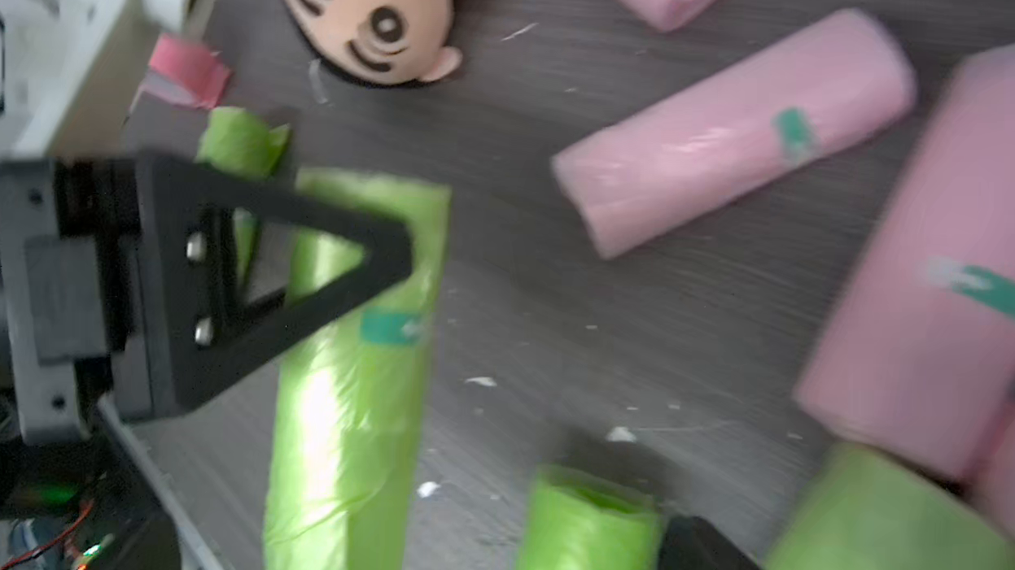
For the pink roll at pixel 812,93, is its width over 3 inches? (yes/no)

No

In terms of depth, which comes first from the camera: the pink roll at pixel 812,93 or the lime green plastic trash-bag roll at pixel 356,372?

The lime green plastic trash-bag roll

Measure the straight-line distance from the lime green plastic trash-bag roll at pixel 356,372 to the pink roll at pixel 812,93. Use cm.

Approximately 20.3 centimetres

